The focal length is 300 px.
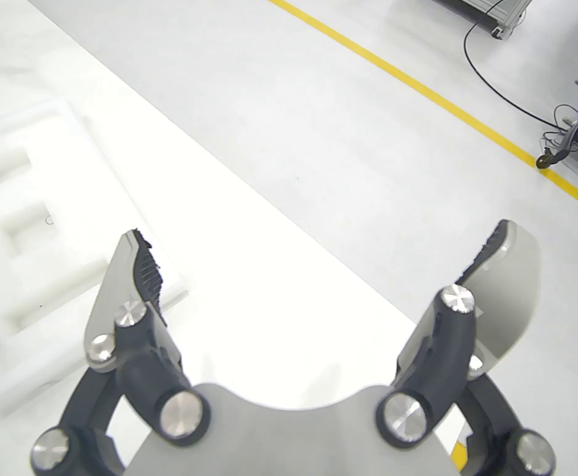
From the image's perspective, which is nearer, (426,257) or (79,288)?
(79,288)

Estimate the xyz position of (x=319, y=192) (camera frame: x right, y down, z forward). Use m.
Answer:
(0.110, -0.174, 1.152)

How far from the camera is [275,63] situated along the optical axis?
4.717ft

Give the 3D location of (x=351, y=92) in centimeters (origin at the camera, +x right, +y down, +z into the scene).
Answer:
(30.6, -73.8, 144.2)

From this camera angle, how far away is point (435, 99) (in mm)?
1557

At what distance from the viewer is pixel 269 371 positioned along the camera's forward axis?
31.9 cm

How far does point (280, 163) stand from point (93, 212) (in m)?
0.91

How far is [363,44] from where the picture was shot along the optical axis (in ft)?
5.45

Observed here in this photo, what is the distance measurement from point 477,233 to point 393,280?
0.48 m

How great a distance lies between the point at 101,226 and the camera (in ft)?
1.06

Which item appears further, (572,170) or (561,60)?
(561,60)

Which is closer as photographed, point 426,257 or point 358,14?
point 426,257

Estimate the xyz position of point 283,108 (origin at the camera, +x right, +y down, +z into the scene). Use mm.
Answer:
(-38, -583, 1308)

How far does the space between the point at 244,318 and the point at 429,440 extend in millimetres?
293

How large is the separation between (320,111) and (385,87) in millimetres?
467

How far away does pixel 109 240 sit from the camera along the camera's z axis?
318 millimetres

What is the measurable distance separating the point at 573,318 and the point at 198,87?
1872mm

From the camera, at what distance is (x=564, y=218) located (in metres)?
1.34

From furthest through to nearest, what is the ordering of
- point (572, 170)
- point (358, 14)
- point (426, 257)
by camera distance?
point (358, 14)
point (572, 170)
point (426, 257)

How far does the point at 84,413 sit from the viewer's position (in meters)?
0.08

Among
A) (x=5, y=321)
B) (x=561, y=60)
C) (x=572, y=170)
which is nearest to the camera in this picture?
(x=5, y=321)

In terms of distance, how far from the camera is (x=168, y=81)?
127.3 centimetres

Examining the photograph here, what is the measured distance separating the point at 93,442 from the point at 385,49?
2.11 metres
